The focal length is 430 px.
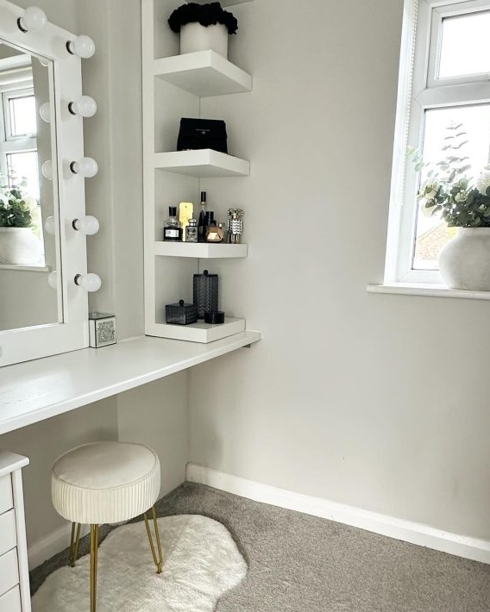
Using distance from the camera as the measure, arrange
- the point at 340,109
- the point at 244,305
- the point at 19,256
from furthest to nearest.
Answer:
the point at 244,305
the point at 340,109
the point at 19,256

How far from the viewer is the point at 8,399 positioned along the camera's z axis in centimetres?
108

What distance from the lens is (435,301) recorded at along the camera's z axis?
63.5 inches

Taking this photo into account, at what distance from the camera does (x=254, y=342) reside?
6.36 ft

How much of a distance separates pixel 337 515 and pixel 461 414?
0.68 metres

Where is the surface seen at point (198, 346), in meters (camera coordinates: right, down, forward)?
(-0.18, 0.15, 1.64)

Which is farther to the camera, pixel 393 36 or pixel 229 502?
pixel 229 502

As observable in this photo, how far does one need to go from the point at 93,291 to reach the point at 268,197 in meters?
0.81

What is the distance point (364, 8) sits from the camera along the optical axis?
152cm

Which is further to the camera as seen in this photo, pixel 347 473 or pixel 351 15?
pixel 347 473

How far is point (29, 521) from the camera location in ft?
5.10

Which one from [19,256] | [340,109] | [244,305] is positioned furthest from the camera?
[244,305]

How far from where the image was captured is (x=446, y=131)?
1.64 metres

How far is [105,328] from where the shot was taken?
5.27 ft

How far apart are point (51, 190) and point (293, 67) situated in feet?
3.50

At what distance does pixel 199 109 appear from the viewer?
1881 millimetres

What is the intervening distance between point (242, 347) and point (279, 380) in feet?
0.71

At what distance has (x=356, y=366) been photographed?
70.0 inches

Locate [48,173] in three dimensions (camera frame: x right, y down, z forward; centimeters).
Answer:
(-66, -45, 139)

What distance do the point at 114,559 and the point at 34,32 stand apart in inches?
71.6

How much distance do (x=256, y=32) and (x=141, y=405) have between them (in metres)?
1.65

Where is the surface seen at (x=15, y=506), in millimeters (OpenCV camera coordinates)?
(-546, 471, 1059)

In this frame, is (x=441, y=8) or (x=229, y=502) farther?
(x=229, y=502)
